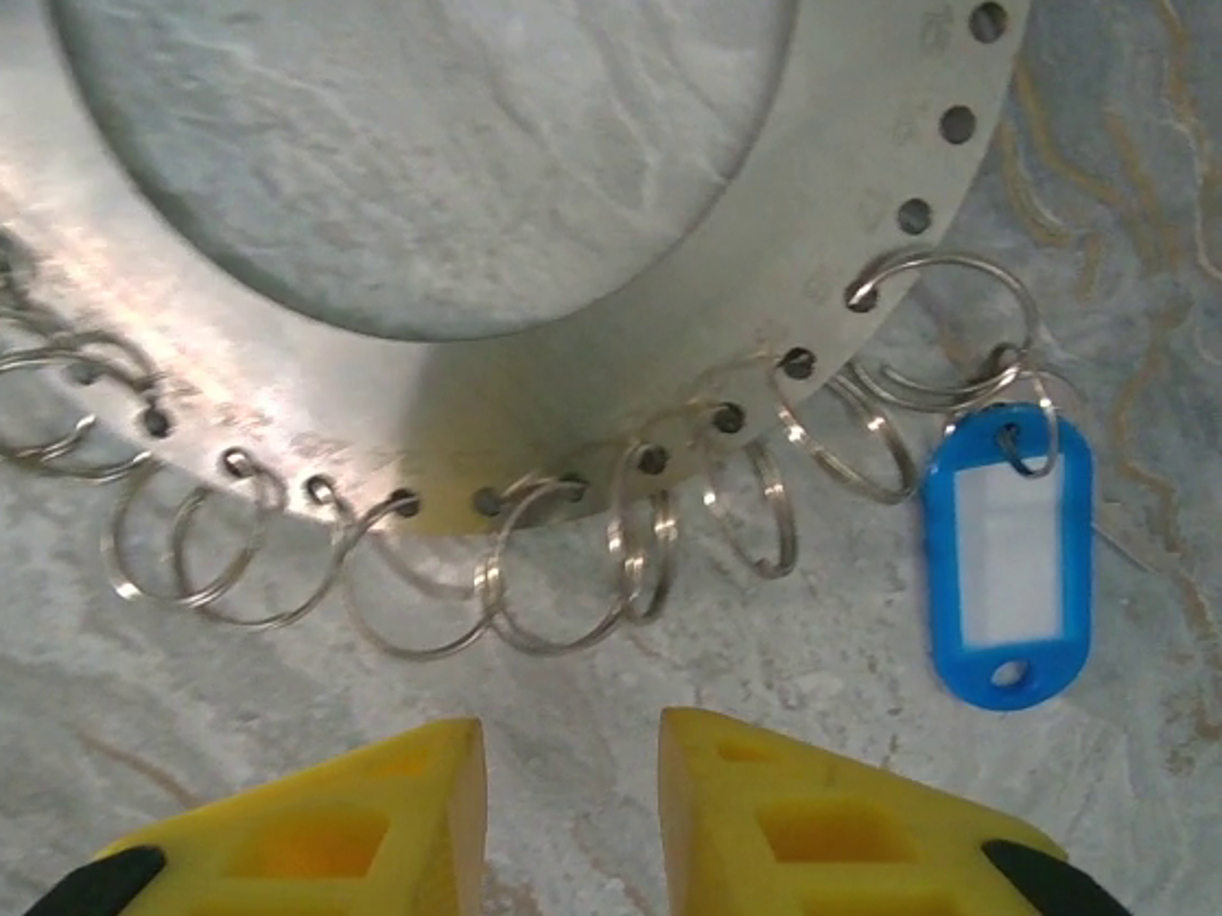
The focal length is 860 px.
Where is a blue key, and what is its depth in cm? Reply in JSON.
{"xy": [1004, 554], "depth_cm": 12.2}
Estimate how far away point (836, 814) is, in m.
0.07
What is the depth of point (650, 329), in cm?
11.2
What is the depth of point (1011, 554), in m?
0.12
